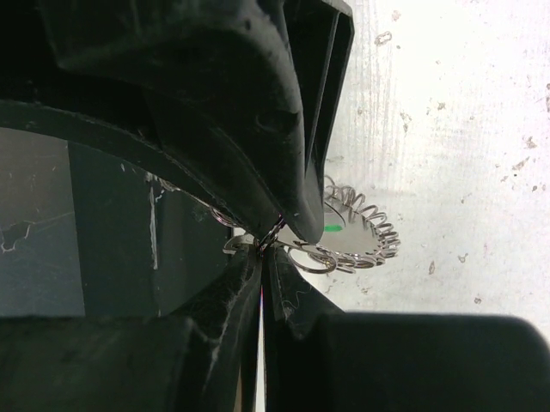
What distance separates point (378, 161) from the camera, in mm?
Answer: Depth: 278 mm.
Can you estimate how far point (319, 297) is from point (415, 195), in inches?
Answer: About 8.5 in apart.
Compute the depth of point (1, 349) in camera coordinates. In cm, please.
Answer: I'd say 3.2 cm.
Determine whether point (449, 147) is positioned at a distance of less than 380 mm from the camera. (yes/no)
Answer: yes
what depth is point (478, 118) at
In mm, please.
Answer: It's about 265 mm away.
